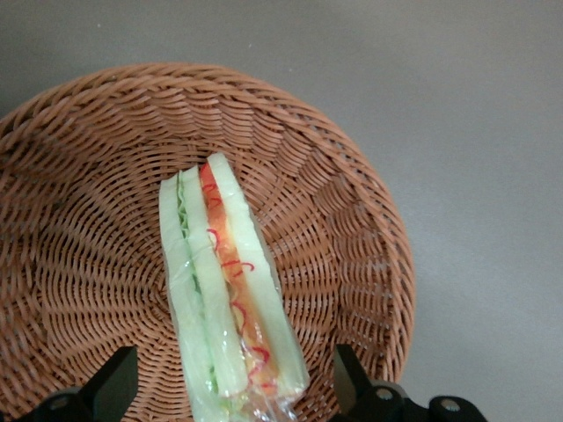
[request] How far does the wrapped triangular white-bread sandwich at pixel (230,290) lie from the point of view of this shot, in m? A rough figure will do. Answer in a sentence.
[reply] Along the camera's viewing axis, the wrapped triangular white-bread sandwich at pixel (230,290) is 0.16 metres out.
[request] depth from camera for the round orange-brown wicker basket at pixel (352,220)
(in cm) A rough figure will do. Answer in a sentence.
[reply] The round orange-brown wicker basket at pixel (352,220) appears at a camera distance of 22 centimetres.
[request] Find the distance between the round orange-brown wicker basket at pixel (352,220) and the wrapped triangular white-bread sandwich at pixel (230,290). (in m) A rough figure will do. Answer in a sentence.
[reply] In the real scene, the round orange-brown wicker basket at pixel (352,220) and the wrapped triangular white-bread sandwich at pixel (230,290) are separated by 0.10 metres, point to point.
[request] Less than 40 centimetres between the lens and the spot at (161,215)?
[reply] Yes
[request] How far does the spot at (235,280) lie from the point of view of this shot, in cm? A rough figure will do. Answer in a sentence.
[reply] Seen from the camera, the spot at (235,280) lies at a depth of 16 centimetres.
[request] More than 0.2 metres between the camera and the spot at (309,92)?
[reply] Yes
